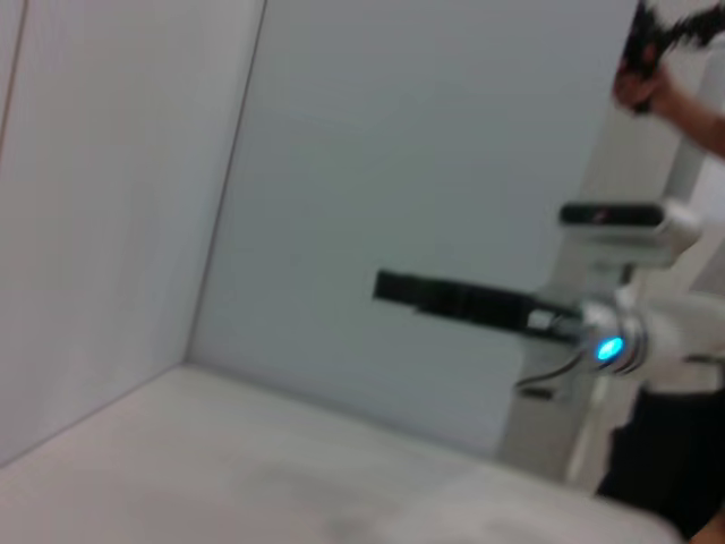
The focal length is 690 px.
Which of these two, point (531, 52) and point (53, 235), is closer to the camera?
point (53, 235)

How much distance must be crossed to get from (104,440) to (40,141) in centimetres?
28.7

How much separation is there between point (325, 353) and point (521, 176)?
0.979 ft

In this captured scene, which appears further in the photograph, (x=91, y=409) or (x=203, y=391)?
(x=203, y=391)

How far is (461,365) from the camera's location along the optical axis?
0.787 metres

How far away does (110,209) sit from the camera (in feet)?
1.903

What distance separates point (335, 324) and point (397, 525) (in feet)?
0.839

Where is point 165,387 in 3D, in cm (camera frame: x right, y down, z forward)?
(-21.1, 12.5, 77.2)

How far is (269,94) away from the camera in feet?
2.529

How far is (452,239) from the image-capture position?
766 mm

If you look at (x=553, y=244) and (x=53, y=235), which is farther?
(x=553, y=244)

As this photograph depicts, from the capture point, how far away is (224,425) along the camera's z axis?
715 mm

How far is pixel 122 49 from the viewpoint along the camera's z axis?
0.529 m

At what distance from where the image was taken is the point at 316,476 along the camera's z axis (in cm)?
66.0

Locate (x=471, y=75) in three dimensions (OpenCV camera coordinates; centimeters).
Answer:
(12.4, -21.3, 73.8)

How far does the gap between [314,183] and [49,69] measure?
361 mm

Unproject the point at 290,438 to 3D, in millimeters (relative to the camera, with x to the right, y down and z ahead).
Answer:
(-68, 173, 730)

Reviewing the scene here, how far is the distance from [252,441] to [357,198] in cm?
28.5

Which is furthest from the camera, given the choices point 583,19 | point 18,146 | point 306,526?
point 583,19

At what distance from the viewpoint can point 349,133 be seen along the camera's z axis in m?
0.764

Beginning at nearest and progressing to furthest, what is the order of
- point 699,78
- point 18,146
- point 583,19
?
point 18,146, point 583,19, point 699,78

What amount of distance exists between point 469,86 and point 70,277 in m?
0.444

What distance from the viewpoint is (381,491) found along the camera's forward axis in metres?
0.666
